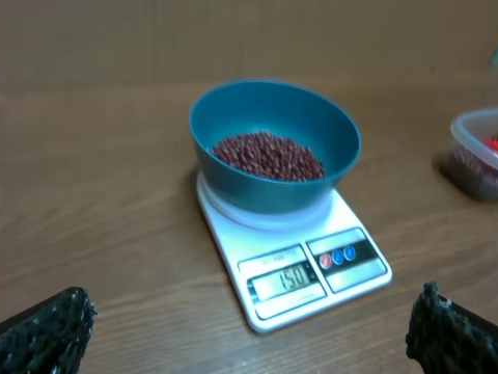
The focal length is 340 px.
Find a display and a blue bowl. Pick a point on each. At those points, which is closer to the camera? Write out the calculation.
Display: at (283, 281), depth ~ 30.4 cm
Blue bowl: at (247, 107), depth ~ 39.4 cm
Comparison: 30.4 < 39.4
Closer to the camera: display
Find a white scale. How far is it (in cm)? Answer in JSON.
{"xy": [304, 260], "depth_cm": 32.0}
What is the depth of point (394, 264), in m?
0.36
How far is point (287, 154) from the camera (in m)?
0.38
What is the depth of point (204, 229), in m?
0.35
